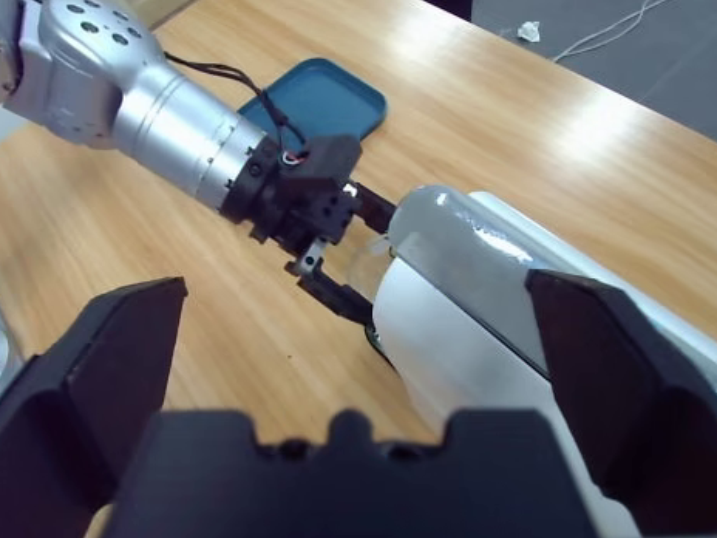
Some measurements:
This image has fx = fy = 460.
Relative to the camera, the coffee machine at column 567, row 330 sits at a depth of 10.2 centimeters.
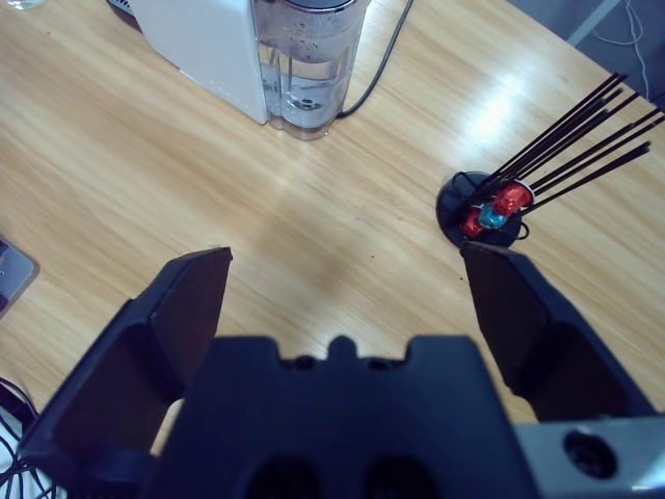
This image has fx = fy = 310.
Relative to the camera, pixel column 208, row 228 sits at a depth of 34.4 centimeters.
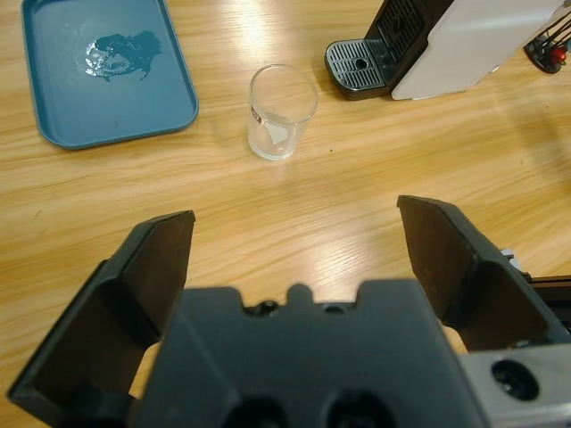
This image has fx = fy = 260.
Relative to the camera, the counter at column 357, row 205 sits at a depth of 36.0 centimeters.
